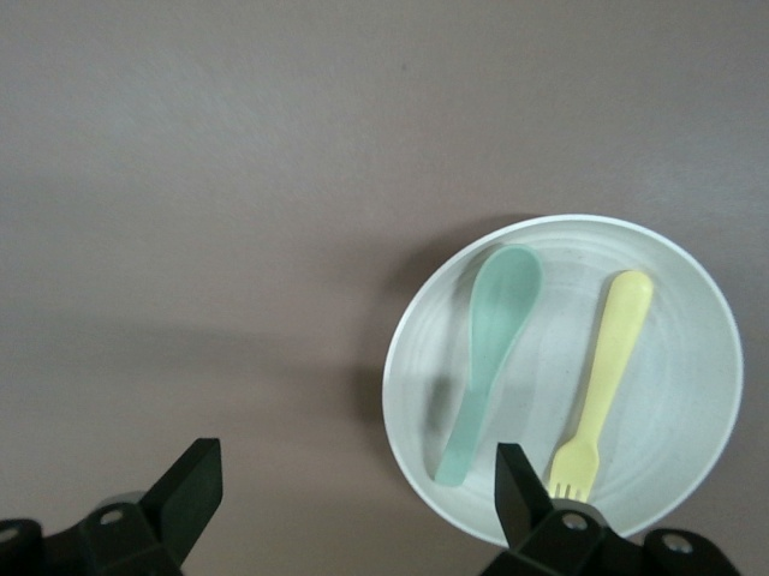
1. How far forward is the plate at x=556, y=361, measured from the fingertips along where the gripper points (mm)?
About 122 mm
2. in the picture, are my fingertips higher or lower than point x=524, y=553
Higher
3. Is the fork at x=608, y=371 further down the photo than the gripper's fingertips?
No
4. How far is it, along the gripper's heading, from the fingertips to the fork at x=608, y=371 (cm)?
About 10.9 cm
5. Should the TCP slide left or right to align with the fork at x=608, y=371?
Right
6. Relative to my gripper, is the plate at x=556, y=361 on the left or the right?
Right
